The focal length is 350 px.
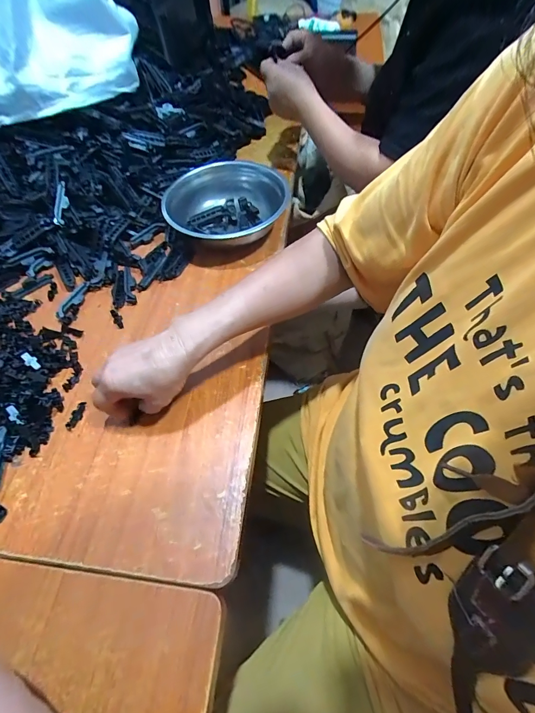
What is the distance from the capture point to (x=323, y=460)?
46.5cm

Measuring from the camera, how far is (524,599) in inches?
7.01

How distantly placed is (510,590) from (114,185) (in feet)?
2.35

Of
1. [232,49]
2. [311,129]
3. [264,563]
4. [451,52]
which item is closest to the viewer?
[451,52]

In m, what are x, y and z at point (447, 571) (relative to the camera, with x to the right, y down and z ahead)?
(0.111, 0.132, 0.214)

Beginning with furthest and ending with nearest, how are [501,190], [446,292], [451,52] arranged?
[451,52] → [446,292] → [501,190]

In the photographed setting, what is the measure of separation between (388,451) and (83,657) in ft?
1.05

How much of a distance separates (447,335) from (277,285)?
183mm

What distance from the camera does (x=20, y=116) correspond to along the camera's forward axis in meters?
0.55

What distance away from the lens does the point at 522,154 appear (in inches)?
7.48

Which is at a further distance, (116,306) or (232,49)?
(232,49)

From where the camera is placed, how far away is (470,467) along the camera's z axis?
0.21 m

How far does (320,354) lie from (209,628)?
0.78m

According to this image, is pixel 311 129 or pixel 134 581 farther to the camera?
pixel 311 129

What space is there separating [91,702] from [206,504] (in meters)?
0.17

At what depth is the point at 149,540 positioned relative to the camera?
0.35 metres

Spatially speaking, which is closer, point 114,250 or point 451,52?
point 451,52

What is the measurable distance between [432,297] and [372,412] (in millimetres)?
102

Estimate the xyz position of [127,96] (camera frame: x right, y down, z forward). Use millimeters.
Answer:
(-257, -477, 639)

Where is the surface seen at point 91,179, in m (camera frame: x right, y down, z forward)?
(-0.298, -0.299, 0.588)

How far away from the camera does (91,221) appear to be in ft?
1.83

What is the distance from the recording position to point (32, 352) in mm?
462

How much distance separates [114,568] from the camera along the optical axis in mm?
335
